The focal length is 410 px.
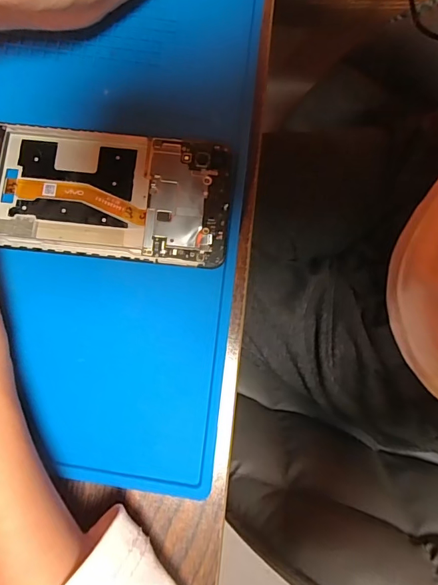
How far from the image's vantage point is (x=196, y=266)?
22.3cm

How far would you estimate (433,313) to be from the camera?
0.40 meters

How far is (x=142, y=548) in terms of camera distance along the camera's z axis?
0.653ft

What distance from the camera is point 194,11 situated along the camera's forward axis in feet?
0.76

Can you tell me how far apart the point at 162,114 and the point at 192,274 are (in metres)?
0.10

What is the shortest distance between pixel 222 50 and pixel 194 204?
0.10 meters

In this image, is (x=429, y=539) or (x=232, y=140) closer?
(x=232, y=140)

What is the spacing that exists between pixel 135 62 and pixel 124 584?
10.03 inches

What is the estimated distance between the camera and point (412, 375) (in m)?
0.44

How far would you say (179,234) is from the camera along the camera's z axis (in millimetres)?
218

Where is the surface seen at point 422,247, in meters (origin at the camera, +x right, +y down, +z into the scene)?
(0.177, -0.047, 0.402)

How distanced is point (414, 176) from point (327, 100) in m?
0.23

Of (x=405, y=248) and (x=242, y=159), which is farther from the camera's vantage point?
(x=405, y=248)

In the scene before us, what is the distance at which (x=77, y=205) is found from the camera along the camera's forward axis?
0.21 m

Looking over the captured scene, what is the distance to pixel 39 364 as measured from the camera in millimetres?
208

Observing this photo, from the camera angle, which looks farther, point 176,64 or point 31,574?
point 176,64

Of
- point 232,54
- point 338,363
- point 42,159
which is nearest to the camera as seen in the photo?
point 42,159

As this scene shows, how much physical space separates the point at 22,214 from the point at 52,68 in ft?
0.30

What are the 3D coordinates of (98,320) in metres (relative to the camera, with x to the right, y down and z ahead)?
(-0.066, 0.012, 0.218)

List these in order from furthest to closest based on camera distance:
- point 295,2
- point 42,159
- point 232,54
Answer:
point 295,2, point 232,54, point 42,159

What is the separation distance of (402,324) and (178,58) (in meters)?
0.32

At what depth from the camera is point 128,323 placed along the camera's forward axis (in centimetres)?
22.1

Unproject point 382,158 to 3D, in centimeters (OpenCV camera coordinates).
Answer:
(16.7, -14.7, 44.7)
